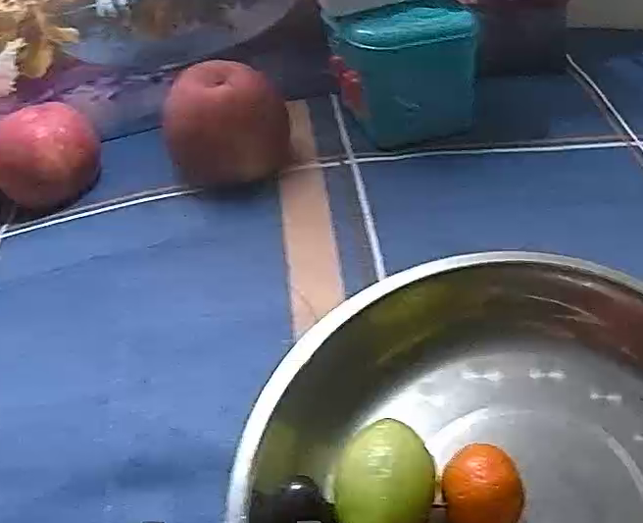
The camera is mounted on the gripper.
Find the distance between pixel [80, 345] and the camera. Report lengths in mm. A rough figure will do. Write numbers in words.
Two hundred ninety-five millimetres
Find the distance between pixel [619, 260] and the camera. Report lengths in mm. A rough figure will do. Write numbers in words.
Three hundred three millimetres
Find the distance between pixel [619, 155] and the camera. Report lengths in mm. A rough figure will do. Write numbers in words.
Three hundred sixty-three millimetres
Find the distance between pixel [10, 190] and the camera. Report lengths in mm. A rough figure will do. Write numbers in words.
Three hundred sixty-seven millimetres
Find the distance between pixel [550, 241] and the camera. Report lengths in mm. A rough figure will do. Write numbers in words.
Three hundred fifteen millimetres
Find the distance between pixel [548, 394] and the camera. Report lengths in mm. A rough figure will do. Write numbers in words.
Two hundred fifty-four millimetres
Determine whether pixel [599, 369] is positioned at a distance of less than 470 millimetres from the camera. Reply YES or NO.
YES
